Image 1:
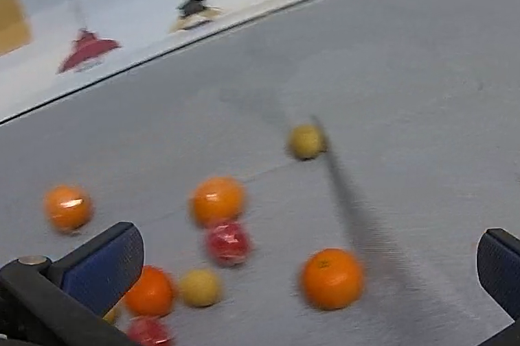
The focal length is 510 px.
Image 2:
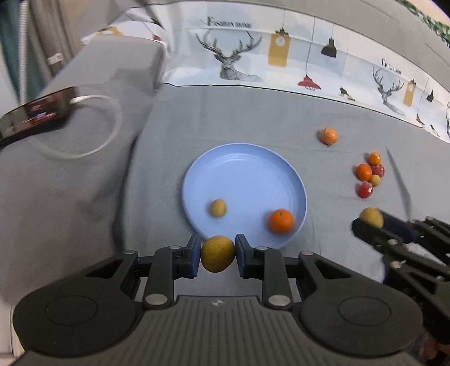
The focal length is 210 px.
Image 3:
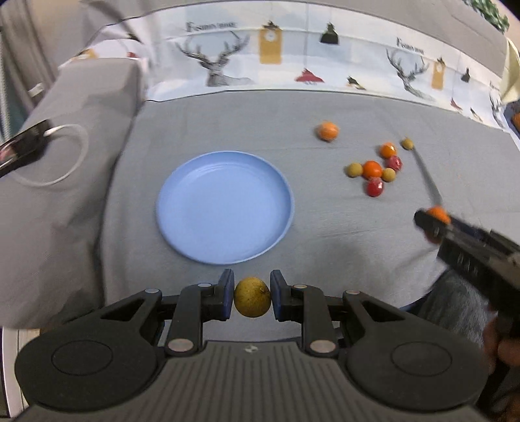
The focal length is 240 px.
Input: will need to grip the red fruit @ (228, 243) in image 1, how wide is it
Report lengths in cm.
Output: 3.0 centimeters
